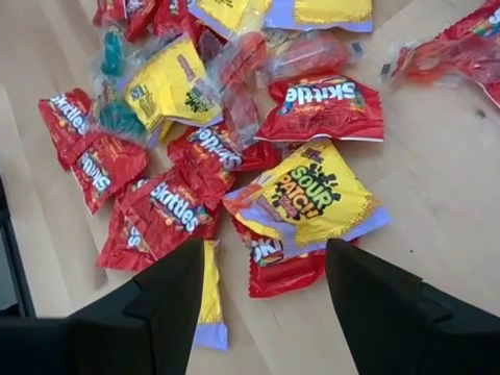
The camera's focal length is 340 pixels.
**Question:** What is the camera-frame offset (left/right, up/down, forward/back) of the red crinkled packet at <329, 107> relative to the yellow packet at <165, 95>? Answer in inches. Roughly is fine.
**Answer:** 5 inches right, 1 inch down, 2 inches back.

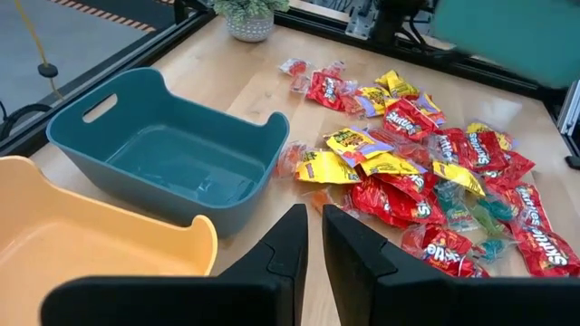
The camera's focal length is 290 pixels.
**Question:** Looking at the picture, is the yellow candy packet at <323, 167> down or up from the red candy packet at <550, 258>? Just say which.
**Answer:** Up.

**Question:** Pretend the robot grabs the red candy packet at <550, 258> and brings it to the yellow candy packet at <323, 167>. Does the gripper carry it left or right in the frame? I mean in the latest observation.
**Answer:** Left.

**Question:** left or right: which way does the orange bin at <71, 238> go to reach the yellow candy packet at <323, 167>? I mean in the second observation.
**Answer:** Right.

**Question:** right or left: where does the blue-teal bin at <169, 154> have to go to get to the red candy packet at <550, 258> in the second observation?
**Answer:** Right.

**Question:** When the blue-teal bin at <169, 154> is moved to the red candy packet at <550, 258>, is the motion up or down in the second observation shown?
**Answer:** Down.

